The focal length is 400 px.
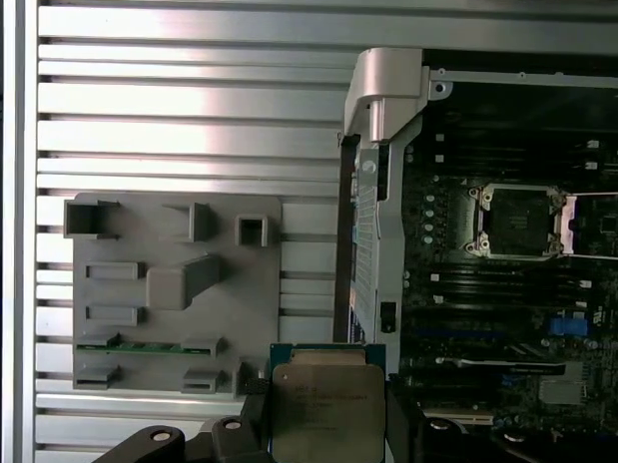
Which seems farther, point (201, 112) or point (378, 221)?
point (201, 112)

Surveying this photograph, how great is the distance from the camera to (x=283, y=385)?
0.486 ft

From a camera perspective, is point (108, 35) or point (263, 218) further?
point (108, 35)

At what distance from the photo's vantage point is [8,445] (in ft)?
1.384

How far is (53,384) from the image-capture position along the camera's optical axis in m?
0.421

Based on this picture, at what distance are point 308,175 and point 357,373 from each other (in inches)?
11.56

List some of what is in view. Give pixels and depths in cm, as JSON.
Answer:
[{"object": "grey fixture", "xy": [177, 293], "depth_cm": 27.3}, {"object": "cpu", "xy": [326, 413], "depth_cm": 14.7}]

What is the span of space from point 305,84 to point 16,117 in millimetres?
309

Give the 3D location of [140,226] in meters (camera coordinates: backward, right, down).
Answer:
(-0.412, -0.177, -0.006)

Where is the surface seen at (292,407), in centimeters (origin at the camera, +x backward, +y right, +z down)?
(-14.8, -0.6, 6.6)

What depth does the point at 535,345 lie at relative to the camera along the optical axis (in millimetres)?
401

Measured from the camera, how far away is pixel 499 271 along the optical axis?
15.67 inches

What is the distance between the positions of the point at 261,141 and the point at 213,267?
14.1cm

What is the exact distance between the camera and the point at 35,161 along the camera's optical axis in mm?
417

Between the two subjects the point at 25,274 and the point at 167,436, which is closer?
the point at 167,436

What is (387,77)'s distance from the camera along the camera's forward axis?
246 mm

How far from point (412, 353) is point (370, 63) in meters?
0.243

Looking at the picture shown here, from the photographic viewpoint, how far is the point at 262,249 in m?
0.413
